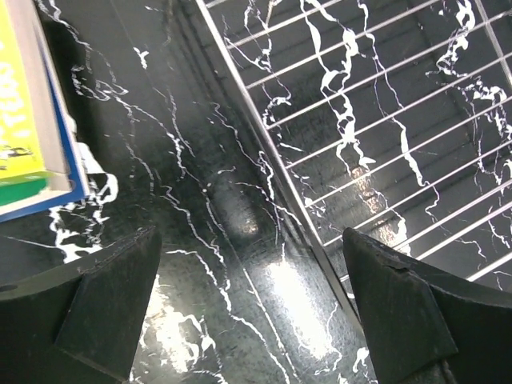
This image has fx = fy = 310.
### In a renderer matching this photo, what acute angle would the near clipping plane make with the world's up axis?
82°

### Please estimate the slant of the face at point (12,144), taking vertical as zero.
86°

